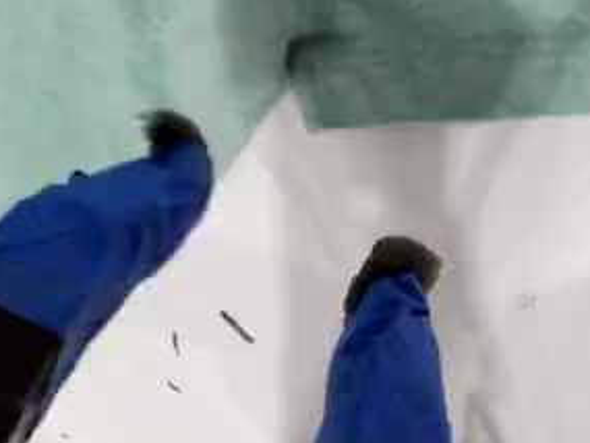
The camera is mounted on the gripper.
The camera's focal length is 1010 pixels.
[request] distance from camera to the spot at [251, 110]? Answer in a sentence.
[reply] The depth is 322 millimeters.
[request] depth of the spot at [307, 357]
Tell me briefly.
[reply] Around 343 millimeters.
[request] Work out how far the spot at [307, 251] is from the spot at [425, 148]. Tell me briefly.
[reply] Roughly 53 millimeters.
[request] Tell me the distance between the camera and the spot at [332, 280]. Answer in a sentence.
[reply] Its depth is about 332 millimeters.
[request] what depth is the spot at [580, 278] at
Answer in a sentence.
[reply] The depth is 306 millimeters.
